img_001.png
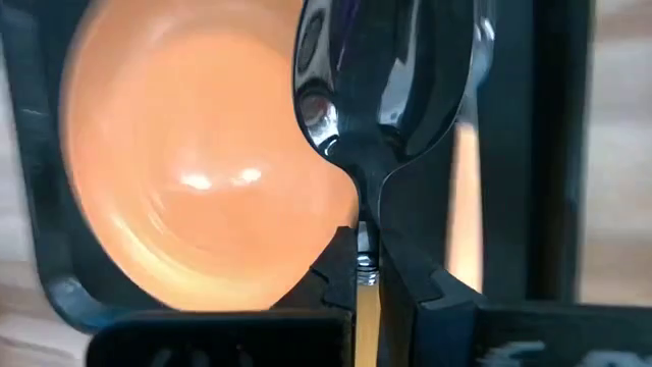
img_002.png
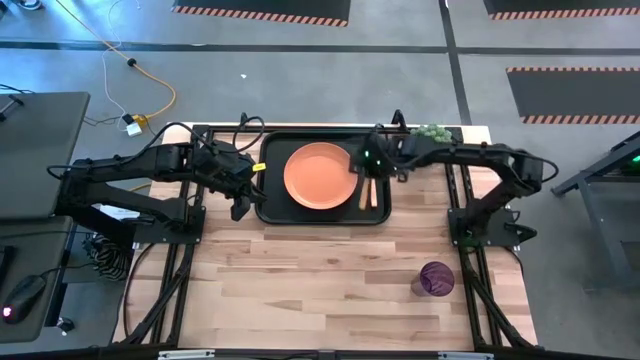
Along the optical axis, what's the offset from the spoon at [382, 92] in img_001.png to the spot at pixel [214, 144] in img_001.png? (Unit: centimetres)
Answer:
15.8 cm
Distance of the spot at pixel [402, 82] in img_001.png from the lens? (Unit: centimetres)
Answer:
9.7 cm
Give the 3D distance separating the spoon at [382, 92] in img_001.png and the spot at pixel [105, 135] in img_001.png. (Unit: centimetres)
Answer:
27.3 cm
